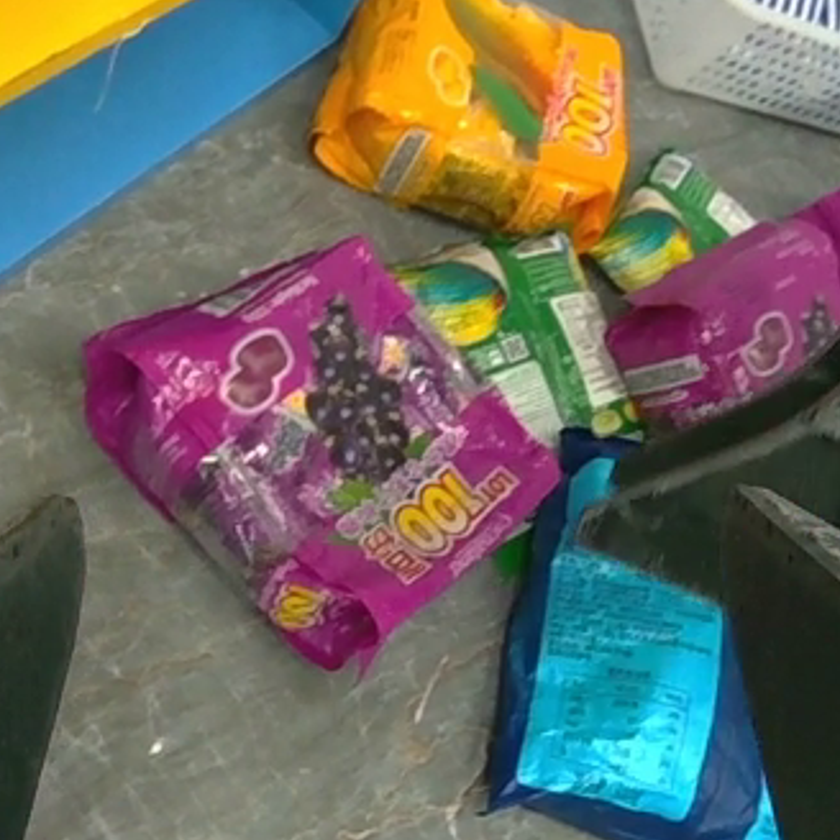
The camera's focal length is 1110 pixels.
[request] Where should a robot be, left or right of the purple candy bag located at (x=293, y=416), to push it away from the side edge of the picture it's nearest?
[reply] Left.
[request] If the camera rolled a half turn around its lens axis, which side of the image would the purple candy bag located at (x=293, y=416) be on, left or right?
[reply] Right.
